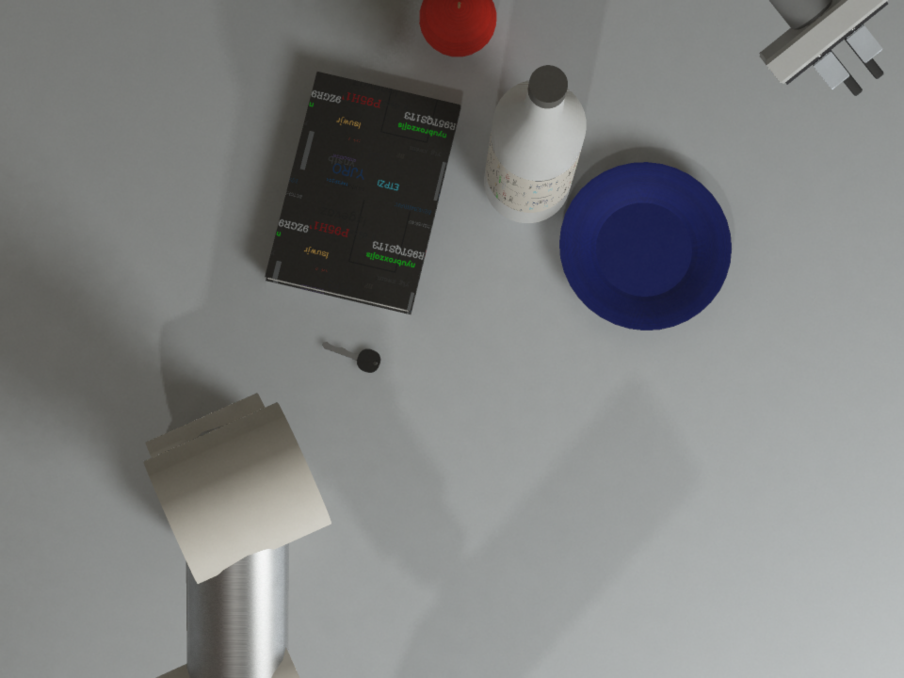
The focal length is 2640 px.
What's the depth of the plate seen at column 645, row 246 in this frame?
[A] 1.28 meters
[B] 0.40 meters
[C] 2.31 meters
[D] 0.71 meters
[C] 2.31 meters
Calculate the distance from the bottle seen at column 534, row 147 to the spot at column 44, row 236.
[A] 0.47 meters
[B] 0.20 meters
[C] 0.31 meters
[A] 0.47 meters
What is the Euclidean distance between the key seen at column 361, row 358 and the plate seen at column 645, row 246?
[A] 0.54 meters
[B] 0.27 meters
[B] 0.27 meters
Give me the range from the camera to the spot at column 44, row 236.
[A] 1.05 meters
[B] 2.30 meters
[B] 2.30 meters
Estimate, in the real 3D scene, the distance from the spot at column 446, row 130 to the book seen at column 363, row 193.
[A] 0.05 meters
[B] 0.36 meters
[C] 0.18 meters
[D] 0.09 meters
[D] 0.09 meters
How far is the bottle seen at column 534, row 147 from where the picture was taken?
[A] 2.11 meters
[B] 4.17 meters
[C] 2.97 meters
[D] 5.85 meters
[A] 2.11 meters
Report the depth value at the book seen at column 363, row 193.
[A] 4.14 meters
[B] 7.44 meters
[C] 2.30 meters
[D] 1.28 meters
[C] 2.30 meters
